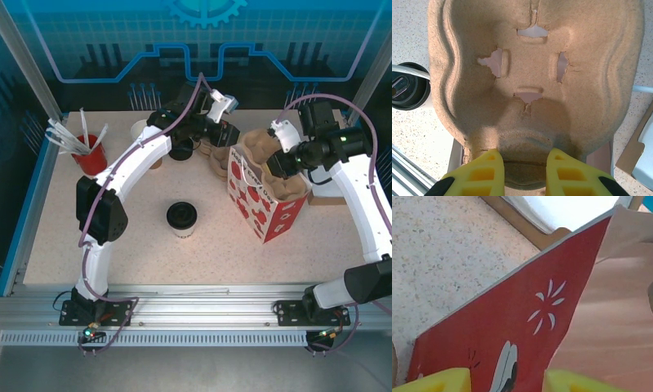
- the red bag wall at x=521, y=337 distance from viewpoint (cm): 15
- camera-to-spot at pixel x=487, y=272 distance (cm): 40
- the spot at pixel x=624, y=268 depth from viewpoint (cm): 14
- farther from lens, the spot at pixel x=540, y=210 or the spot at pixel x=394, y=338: spot at pixel x=540, y=210
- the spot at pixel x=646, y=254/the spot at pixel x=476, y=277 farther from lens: spot at pixel x=476, y=277
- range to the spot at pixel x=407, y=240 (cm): 37
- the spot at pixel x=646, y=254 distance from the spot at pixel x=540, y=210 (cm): 28
